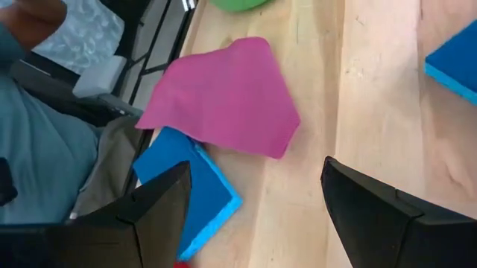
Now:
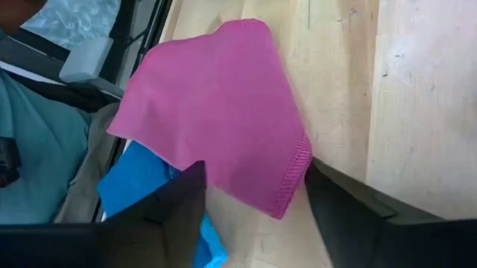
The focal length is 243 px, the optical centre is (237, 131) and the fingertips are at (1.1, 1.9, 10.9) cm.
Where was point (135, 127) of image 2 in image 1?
[164, 118]
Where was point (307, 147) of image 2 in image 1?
[296, 119]
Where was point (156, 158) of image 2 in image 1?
[183, 138]
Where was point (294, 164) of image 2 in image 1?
[287, 125]
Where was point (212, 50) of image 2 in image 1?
[226, 60]
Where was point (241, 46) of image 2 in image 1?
[249, 56]
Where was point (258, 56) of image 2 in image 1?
[261, 62]
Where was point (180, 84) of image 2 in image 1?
[201, 86]
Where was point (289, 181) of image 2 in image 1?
[285, 133]
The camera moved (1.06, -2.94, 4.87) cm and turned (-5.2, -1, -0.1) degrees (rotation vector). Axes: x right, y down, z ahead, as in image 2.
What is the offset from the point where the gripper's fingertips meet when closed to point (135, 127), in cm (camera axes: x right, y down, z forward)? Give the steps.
Match in image 1: (164, 118)
Lens distortion: small
Corrected for the turn = (164, 118) rotated by (5.2, 1, 0.1) degrees = (168, 96)
Shift in x = 168 - 135 = 33 px
Pixels from centre = 168 - 237 = -69 px
Depth = (focal length · move right - pixels from centre · move ahead) / shift = (243 · 1.06 - (-69) · 4.87) / 33 = (257.58 - (-336.03)) / 33 = 593.61 / 33 = 18.0 cm
Right of the camera = (x - centre x) · depth / focal length = (135 - 237) · 18.0 / 243 = -7.6 cm
Down from the camera = (y - centre y) · depth / focal length = (127 - 131) · 18.0 / 243 = -0.3 cm
From the fingertips = (right, down, depth) - fingertips = (-7.6, -0.3, 18.0) - (1.1, 1.9, 10.9) = (-8.7, -2.2, 7.1) cm
Between the fingers? no
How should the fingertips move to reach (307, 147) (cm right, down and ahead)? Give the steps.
Match in image 1: (296, 119)
Lens distortion: small
Corrected for the turn = (296, 119) rotated by (5.2, 1, 0.1) degrees = (301, 97)
Shift in y = 97 - 147 = -50 px
Pixels from centre = 97 - 131 = -34 px
Depth = (focal length · move down - pixels from centre · move ahead) / shift = (243 · (-2.94) - (-34) · 4.87) / (-50) = (-714.42 - (-165.58)) / (-50) = -548.84 / (-50) = 11.0 cm
Right of the camera = (x - centre x) · depth / focal length = (307 - 237) · 11.0 / 243 = 3.2 cm
Down from the camera = (y - centre y) · depth / focal length = (147 - 131) · 11.0 / 243 = 0.7 cm
From the fingertips = (right, down, depth) - fingertips = (3.2, 0.7, 11.0) - (1.1, 1.9, 10.9) = (2.1, -1.2, 0.1) cm
Between the fingers? maybe
